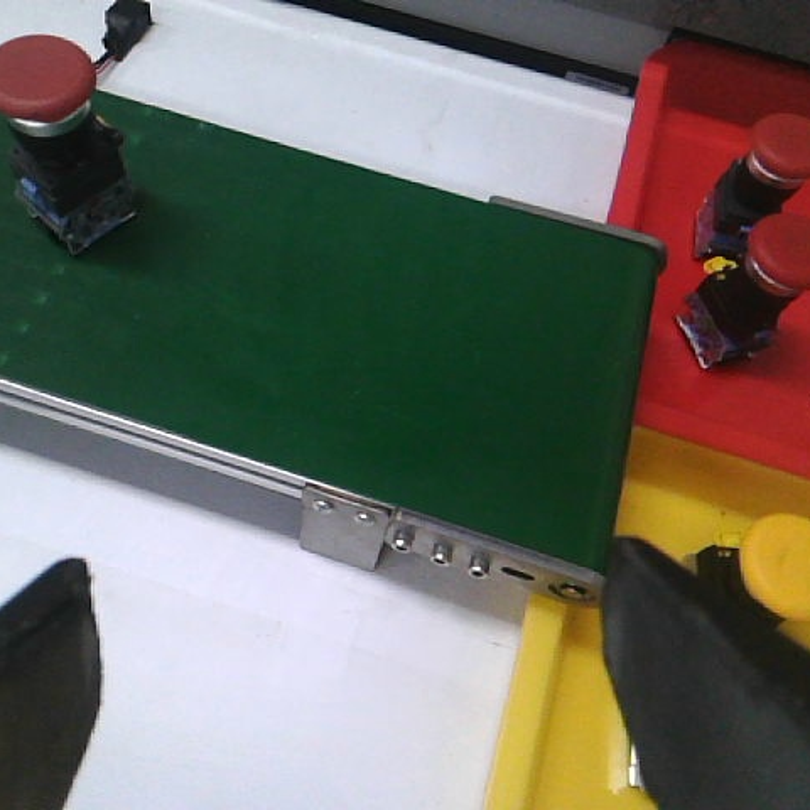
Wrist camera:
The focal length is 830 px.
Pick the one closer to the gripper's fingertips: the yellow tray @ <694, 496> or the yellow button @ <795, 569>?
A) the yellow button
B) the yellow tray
A
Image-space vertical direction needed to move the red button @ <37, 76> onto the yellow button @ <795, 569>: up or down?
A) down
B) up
A
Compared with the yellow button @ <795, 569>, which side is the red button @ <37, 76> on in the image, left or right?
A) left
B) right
A
